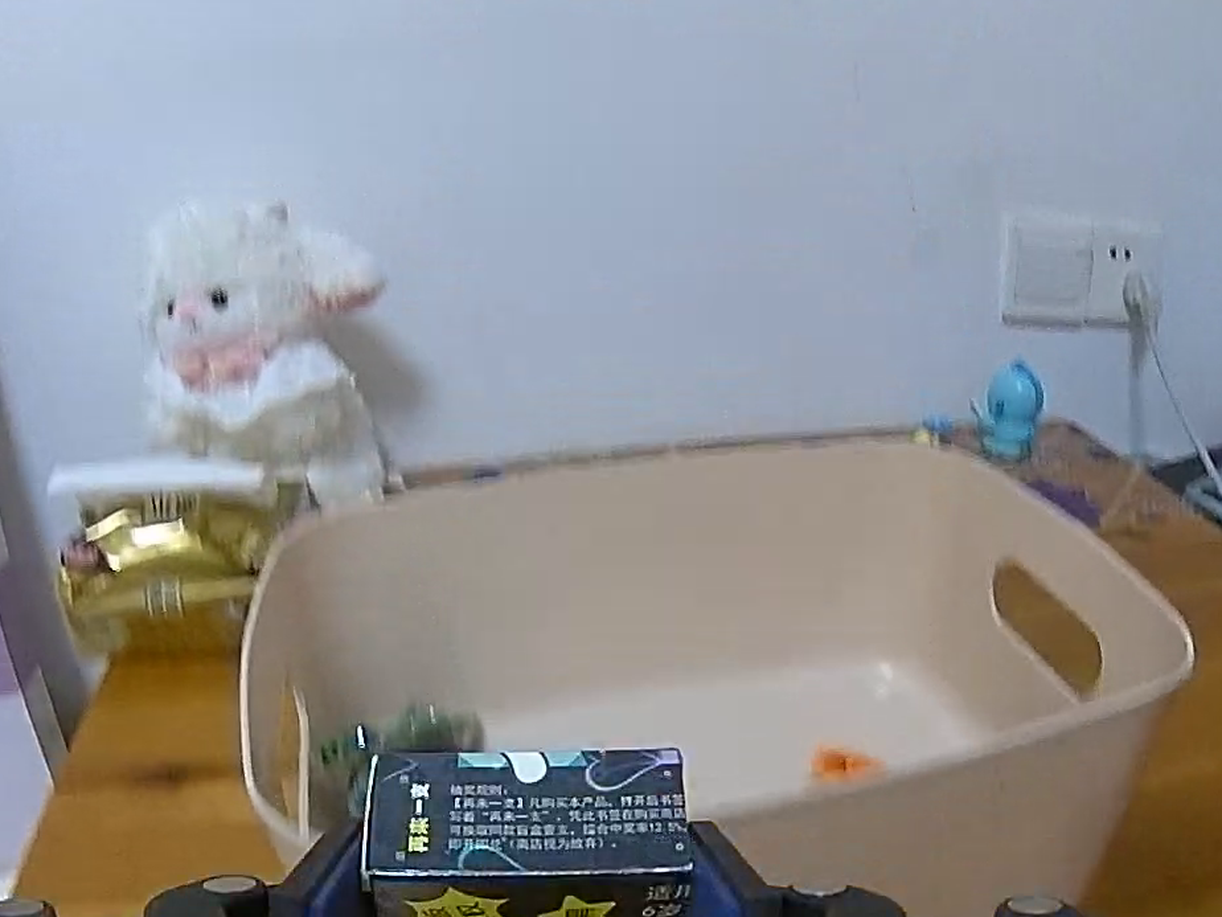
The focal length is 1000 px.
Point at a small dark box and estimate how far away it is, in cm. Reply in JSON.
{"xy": [528, 848], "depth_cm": 13.1}
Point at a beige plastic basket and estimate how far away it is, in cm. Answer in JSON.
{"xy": [1110, 709], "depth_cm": 24.2}
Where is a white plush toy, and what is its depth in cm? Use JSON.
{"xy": [263, 352], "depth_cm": 56.2}
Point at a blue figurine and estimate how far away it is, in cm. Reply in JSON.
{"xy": [1013, 408], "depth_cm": 67.5}
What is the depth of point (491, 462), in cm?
73.1
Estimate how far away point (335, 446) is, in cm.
59.6
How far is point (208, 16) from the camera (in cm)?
54.8
